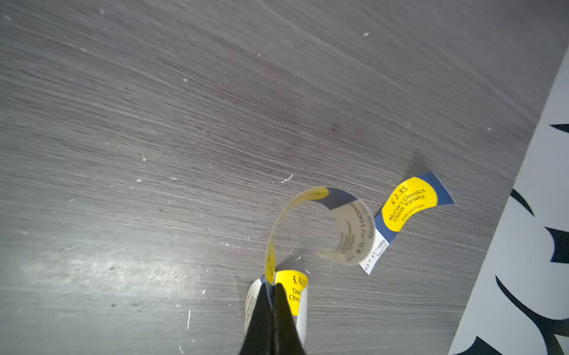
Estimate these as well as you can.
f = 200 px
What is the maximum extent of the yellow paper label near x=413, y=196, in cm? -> 5.5
